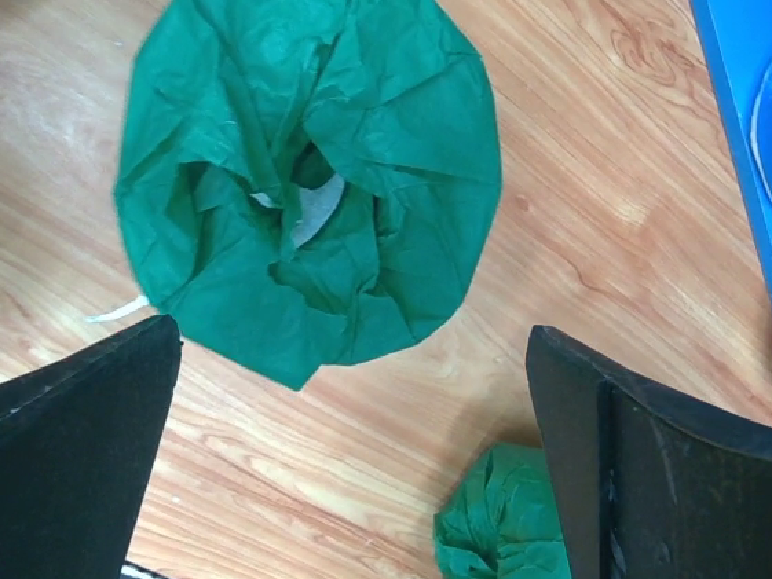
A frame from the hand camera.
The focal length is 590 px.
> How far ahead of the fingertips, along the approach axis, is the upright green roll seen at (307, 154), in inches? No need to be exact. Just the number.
2
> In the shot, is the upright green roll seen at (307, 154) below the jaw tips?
No.
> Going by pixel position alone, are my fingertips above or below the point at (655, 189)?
Below.
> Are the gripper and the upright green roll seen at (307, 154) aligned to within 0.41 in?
No.
